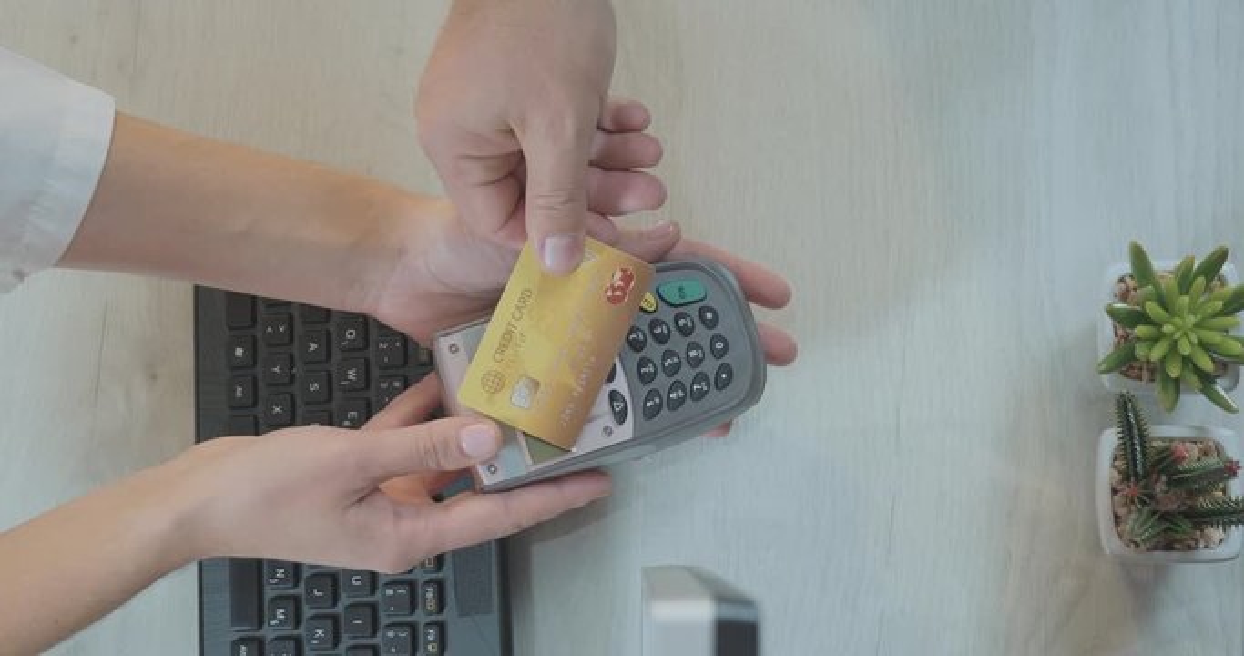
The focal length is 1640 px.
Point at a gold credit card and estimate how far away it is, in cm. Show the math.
Location: (554, 341)
Opposite edges: (498, 420), (620, 252)
Size in pixels = sqrt((620 - 498)^2 + (420 - 252)^2) = 208 px
Real size: about 9.3 cm
Distance = focal length * real size / size in pixels = 1640 * 9.3 / 208 = 73.3 cm
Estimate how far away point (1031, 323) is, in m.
0.811
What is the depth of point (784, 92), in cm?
83.6
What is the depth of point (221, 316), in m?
0.818
